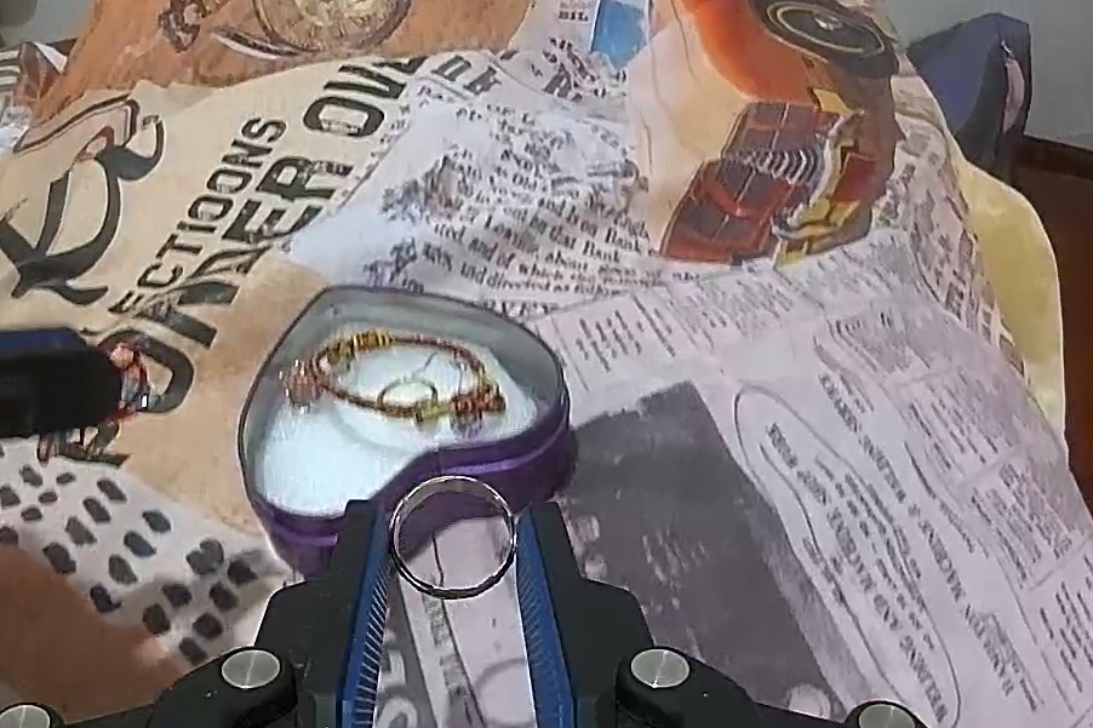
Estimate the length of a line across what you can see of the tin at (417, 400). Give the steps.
Actual span ≈ 10.0 cm
Opposite edges: (236, 458), (556, 356)
Span in the image = sqrt((556 - 236)^2 + (458 - 356)^2) = 336 px
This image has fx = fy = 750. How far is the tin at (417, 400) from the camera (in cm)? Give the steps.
Depth = focal length * actual span / span in the image = 750 * 10.0 / 336 = 22.3 cm
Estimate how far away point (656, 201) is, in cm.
33.3
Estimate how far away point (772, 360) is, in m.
0.251
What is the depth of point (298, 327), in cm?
25.2
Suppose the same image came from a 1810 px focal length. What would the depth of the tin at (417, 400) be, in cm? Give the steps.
Depth = focal length * actual span / span in the image = 1810 * 10.0 / 336 = 53.9 cm
